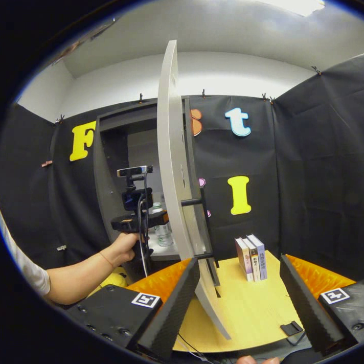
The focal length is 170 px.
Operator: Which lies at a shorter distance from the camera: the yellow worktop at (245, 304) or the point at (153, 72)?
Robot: Should be the yellow worktop at (245, 304).
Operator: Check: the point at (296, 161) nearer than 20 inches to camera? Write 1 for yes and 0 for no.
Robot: 0
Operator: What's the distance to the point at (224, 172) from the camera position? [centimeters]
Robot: I'd say 112.4 centimeters.
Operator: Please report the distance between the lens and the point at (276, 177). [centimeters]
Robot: The depth is 110.3 centimeters.
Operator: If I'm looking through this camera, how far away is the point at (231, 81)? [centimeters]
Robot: Close to 129.5 centimeters.
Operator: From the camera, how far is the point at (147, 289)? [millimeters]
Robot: 89 millimeters.
